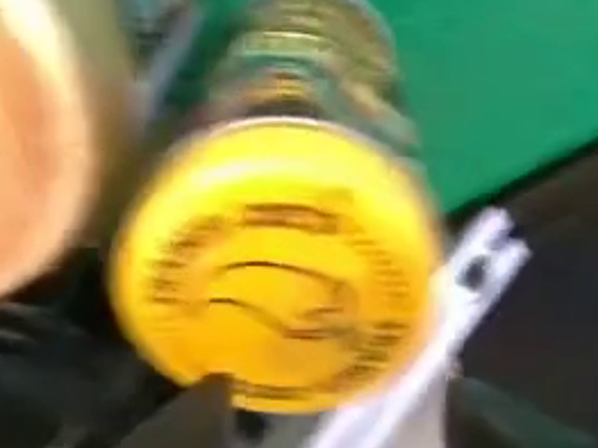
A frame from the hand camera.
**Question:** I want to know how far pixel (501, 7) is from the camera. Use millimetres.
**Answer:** 196 mm

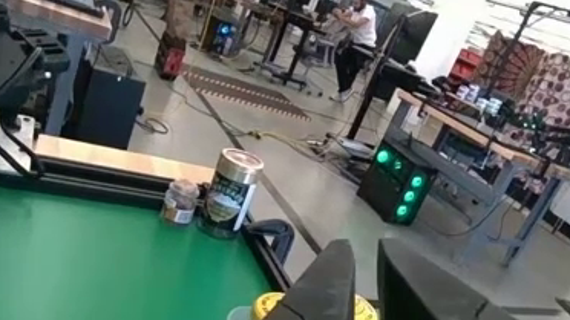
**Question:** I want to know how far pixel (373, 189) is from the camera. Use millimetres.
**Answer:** 3712 mm

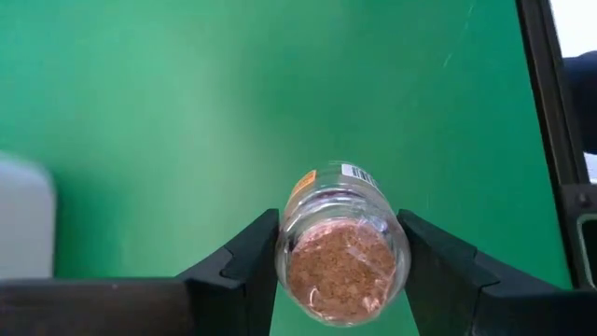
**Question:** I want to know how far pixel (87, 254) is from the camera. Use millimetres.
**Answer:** 176 mm

